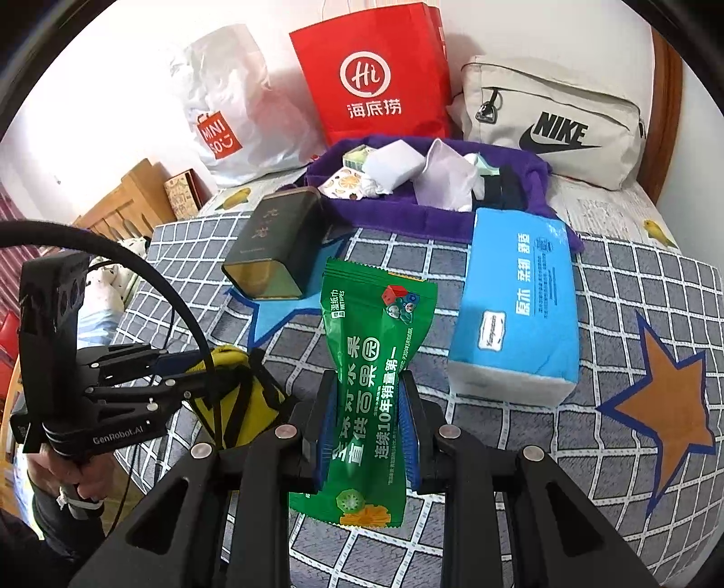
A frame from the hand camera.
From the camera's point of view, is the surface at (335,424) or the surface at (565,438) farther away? The surface at (565,438)
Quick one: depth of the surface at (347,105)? 38.4 cm
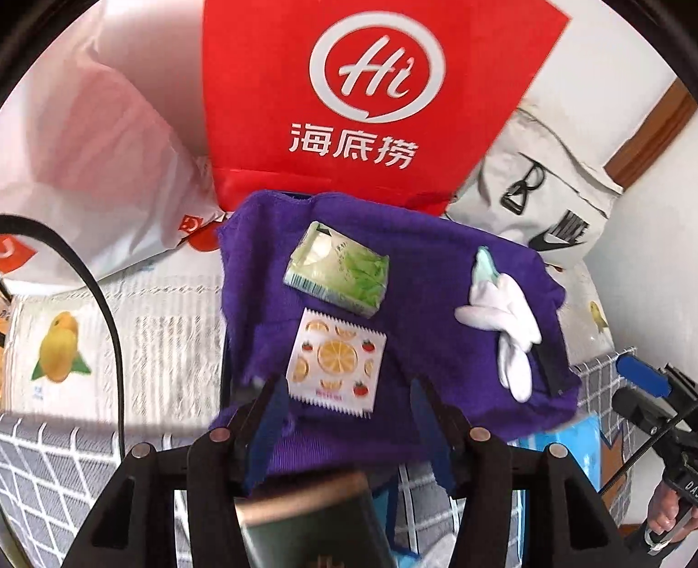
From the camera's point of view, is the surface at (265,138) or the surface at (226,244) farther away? The surface at (226,244)
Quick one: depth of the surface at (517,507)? 17.5 cm
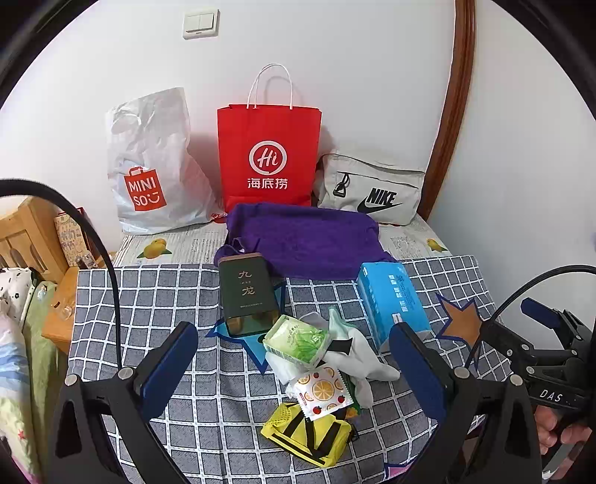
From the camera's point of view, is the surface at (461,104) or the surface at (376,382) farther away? The surface at (461,104)
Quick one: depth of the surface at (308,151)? 47.9 cm
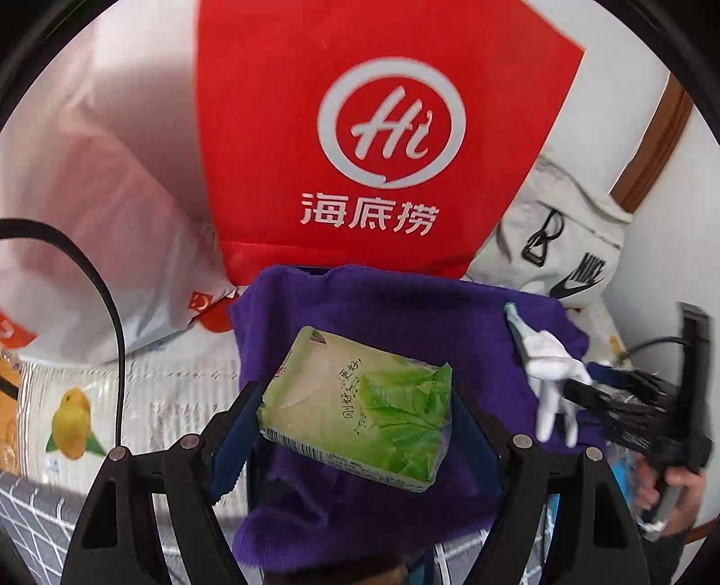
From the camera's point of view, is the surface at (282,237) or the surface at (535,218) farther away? The surface at (535,218)
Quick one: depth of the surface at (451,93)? 10.8 cm
